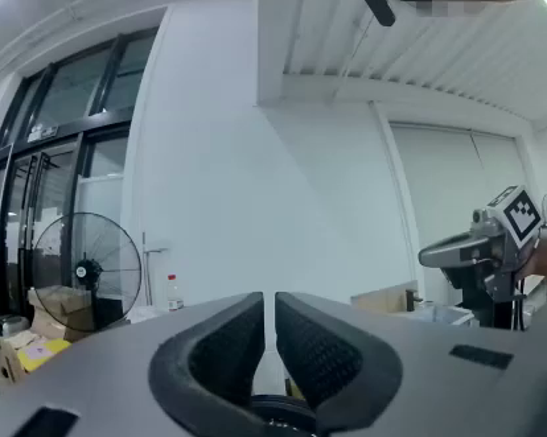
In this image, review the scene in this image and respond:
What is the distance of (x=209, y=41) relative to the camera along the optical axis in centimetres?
166.7

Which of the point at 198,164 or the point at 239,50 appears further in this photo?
the point at 239,50

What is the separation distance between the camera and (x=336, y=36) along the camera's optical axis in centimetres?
121.6

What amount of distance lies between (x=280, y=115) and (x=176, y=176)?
101.3cm

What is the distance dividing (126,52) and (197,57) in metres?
1.923

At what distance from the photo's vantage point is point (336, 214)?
1498 millimetres

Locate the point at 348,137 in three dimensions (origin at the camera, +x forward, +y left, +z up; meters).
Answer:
(1.613, -0.667, 0.706)

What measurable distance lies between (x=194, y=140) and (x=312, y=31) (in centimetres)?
132.0

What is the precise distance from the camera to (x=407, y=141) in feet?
6.114

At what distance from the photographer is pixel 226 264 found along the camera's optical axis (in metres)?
1.386

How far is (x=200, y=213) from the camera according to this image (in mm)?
1418

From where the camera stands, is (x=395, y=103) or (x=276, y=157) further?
(x=395, y=103)

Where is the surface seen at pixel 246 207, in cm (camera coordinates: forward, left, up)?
(145.1, 19.9, 7.6)

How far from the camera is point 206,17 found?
1740 millimetres

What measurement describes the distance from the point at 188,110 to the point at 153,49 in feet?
3.947

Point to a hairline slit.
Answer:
[268,299]

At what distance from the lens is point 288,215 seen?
4.814 feet

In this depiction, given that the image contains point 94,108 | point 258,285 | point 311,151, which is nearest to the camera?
point 258,285
